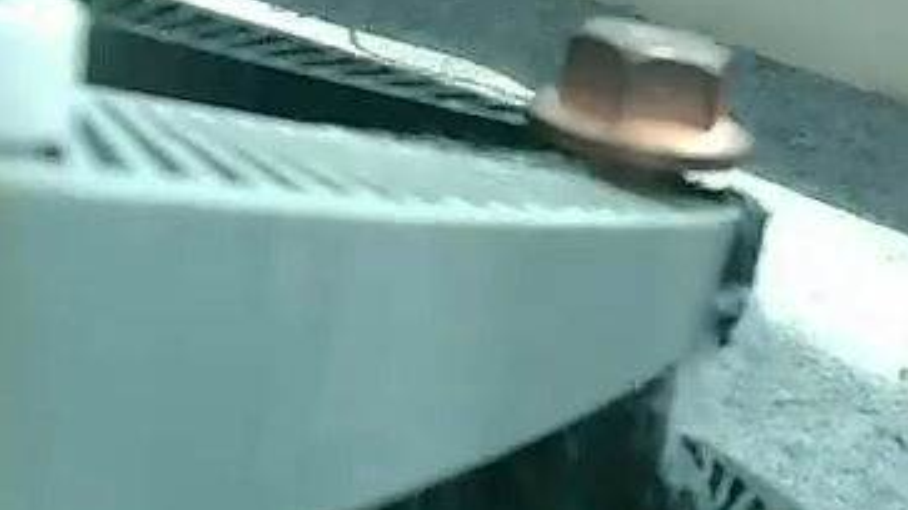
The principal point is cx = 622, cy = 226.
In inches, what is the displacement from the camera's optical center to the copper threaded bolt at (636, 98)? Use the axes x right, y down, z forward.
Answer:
(0.0, -0.4, 3.9)
